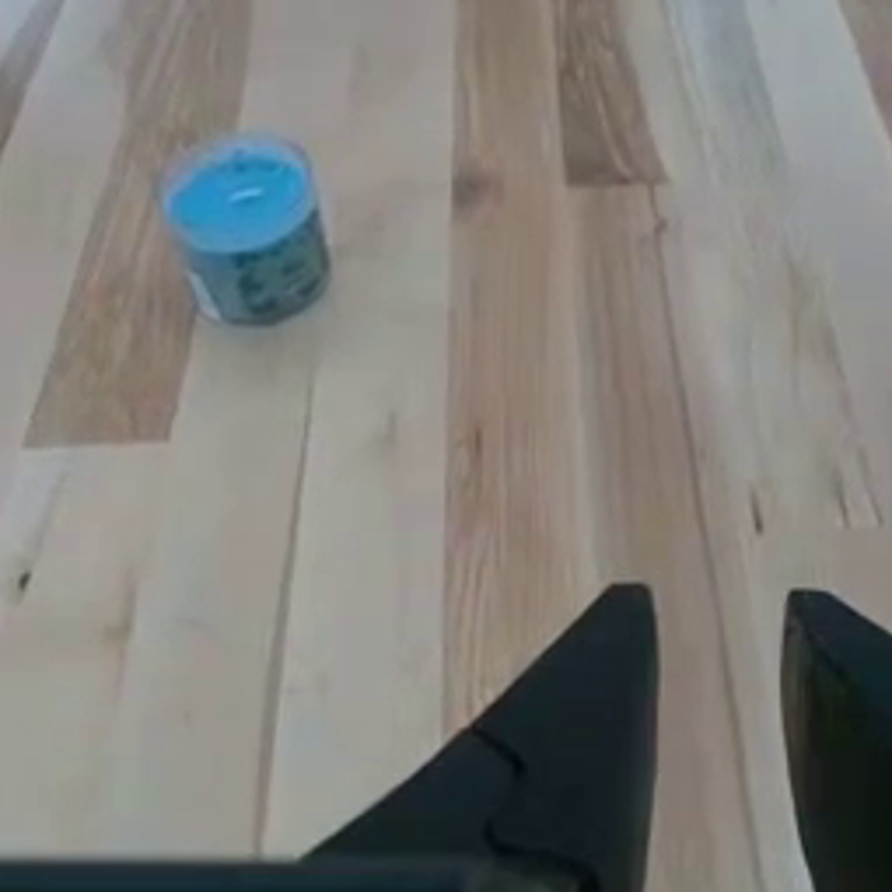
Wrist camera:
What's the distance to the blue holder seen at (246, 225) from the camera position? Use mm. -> 366 millimeters.
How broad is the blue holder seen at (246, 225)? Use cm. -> 4.6 centimeters.
